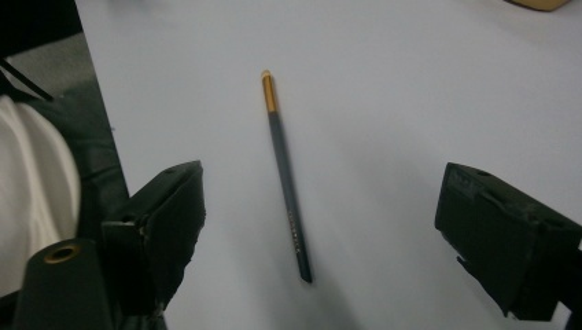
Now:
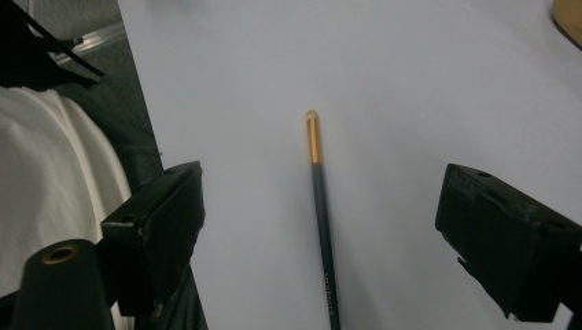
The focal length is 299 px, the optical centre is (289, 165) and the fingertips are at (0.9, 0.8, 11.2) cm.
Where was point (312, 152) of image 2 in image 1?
[269, 104]
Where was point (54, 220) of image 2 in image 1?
out of view
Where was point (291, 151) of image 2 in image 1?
[248, 109]
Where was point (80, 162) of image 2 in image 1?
[24, 154]
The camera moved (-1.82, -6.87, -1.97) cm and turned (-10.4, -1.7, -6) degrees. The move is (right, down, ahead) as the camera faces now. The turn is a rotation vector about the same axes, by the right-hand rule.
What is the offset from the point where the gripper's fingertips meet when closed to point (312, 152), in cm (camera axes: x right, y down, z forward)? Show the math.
In image 1: (269, 104)
Lens distortion: small
With the camera's turn undone = (269, 104) rotated by (10.4, 1.7, 6) degrees = (287, 43)
Disparity in y = 43 - 152 = -109 px
Pixels from centre = 43 - 165 = -122 px
Depth = (focal length × move down - pixels from centre × move ahead) / disparity = (299 × (-6.87) - (-122) × (-1.97)) / (-109) = (-2054.13 - 240.34) / (-109) = -2294.47 / (-109) = 21.1 cm
Right of the camera = (x - centre x) × depth / focal length = (312 - 289) × 21.1 / 299 = 1.6 cm
Down from the camera = (y - centre y) × depth / focal length = (152 - 165) × 21.1 / 299 = -0.9 cm
From the fingertips = (right, down, depth) - fingertips = (1.6, -0.9, 21.1) - (0.9, 0.8, 11.2) = (0.7, -1.7, 9.9) cm
Between the fingers? no
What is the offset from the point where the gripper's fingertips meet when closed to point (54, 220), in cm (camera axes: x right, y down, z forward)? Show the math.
In image 1: out of view, so can't triangulate
Depth by eye ≈ 19.7 cm
Right of the camera ≈ -15.7 cm
Down from the camera ≈ 3.7 cm
From the fingertips = (right, down, depth) - fingertips = (-15.7, 3.7, 19.7) - (0.9, 0.8, 11.2) = (-16.6, 2.9, 8.5) cm
Between the fingers? no
